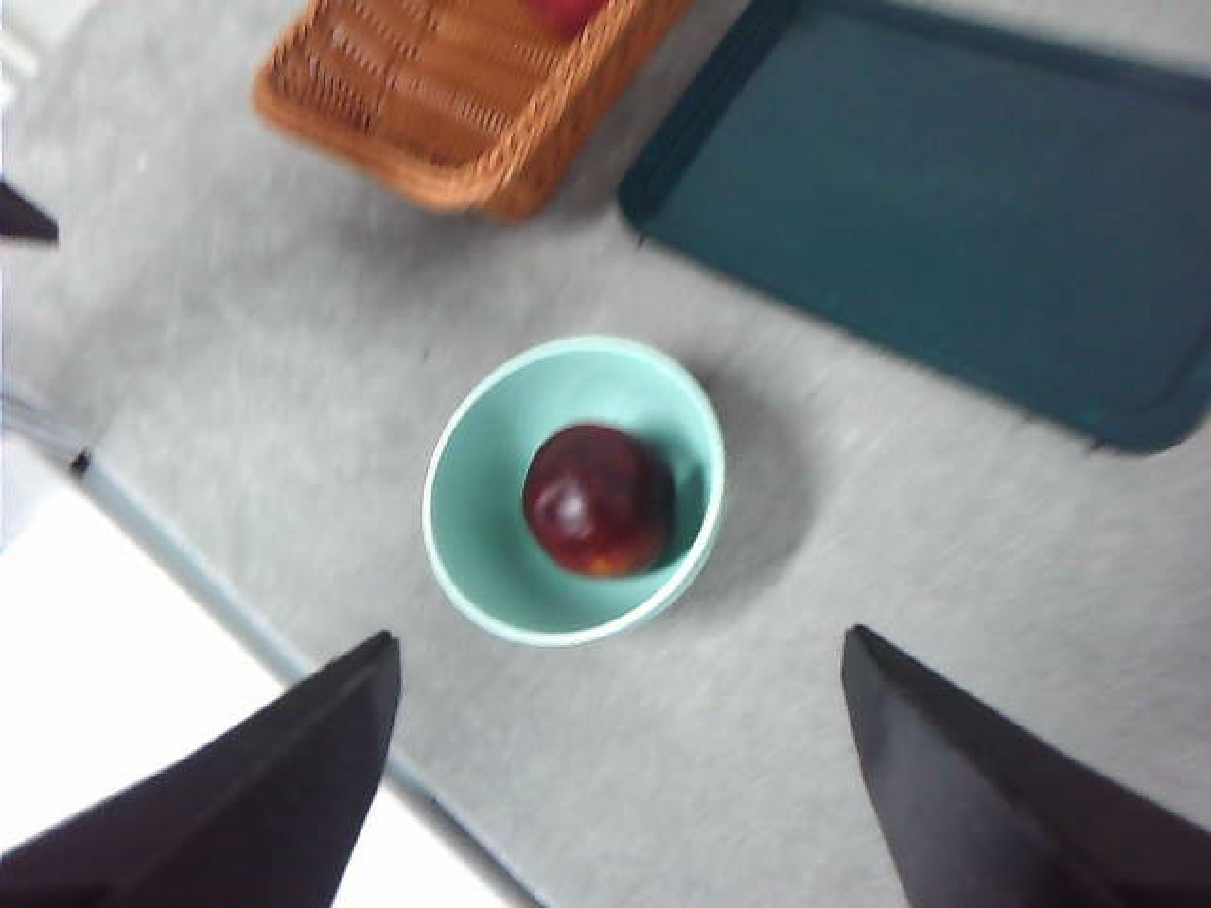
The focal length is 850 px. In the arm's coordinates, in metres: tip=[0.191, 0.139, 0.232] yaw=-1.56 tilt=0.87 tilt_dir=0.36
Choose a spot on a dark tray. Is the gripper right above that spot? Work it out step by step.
Dark tray: pixel (981, 197)
Going straight down, the gripper lands at: (840, 772)
Gap right in the image ≈ 0.081 m
Gap up in the image ≈ 0.223 m
Image right, in the arm's axes = (cos(yaw), sin(yaw)) = (cos(-1.56), sin(-1.56)) = (0.011, -1.000)
Image up, in the arm's axes = (-sin(yaw), cos(yaw)) = (1.000, 0.011)
Move = gap right · image right + gap up · image up = 0.081 · (0.011, -1.000) + 0.223 · (1.000, 0.011) = (0.224, -0.079) m
New position = tip + move = (0.191, 0.139) + (0.224, -0.079) = (0.415, 0.060) m
Distance to move = √(0.224² + (-0.079)²) = 0.238 m
Lined up (within 0.02 m)? 0.238 ≥ 0.02, so no
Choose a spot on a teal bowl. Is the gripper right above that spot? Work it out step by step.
Teal bowl: pixel (619, 383)
Going straight down, the gripper lands at: (840, 772)
Gap right in the image ≈ -0.063 m
Gap up in the image ≈ 0.141 m
Image right, in the arm's axes = (cos(yaw), sin(yaw)) = (cos(-1.56), sin(-1.56)) = (0.011, -1.000)
Image up, in the arm's axes = (-sin(yaw), cos(yaw)) = (1.000, 0.011)
Move = gap right · image right + gap up · image up = -0.063 · (0.011, -1.000) + 0.141 · (1.000, 0.011) = (0.140, 0.065) m
New position = tip + move = (0.191, 0.139) + (0.140, 0.065) = (0.331, 0.204) m
Distance to move = √(0.140² + 0.065²) = 0.154 m
Lined up (within 0.02 m)? 0.154 ≥ 0.02, so no
